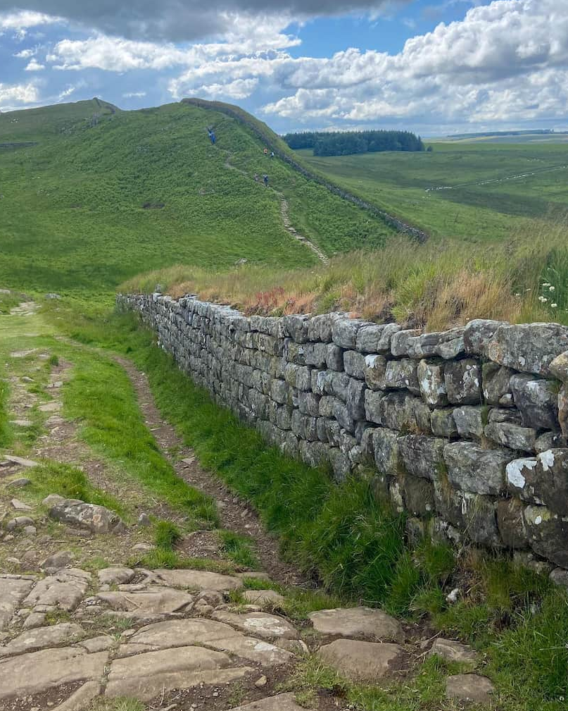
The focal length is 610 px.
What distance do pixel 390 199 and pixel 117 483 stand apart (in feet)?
220

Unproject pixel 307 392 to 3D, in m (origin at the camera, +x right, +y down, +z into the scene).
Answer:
(0.35, 0.54, 9.08)

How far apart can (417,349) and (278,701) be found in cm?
349

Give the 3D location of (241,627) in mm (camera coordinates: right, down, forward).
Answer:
(-346, 2232, 5095)

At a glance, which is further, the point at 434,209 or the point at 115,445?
the point at 434,209

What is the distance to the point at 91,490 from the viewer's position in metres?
8.74

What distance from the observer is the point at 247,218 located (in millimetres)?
61253

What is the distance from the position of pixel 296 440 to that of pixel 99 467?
325cm

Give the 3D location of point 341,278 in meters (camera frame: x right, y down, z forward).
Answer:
(0.96, -1.29, 10.09)

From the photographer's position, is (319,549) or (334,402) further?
(334,402)

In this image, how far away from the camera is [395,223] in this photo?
183 feet

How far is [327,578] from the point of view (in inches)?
252

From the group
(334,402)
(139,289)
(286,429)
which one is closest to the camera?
(334,402)

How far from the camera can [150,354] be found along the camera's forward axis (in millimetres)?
21595

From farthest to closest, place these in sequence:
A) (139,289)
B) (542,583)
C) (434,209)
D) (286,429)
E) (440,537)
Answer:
(434,209)
(139,289)
(286,429)
(440,537)
(542,583)

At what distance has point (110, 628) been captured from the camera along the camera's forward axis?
16.4 ft

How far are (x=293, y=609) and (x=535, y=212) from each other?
2783 inches

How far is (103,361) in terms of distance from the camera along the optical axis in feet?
64.8

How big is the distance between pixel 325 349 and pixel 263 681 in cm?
479

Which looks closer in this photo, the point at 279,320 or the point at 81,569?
the point at 81,569

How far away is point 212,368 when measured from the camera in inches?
564

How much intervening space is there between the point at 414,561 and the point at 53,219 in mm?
64733

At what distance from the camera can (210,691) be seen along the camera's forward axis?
4155 millimetres
